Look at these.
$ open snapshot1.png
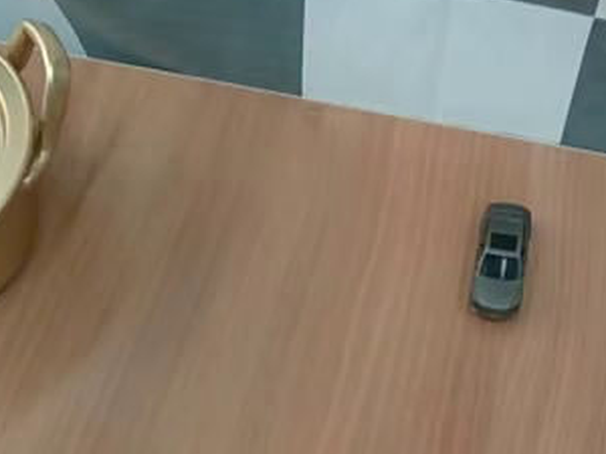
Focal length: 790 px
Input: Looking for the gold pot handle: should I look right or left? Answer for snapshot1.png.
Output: left
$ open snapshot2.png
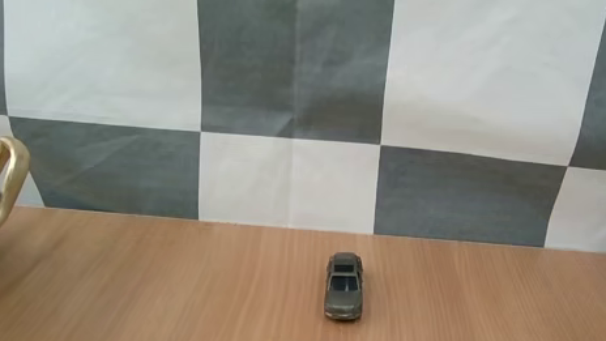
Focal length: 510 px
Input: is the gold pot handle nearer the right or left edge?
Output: left
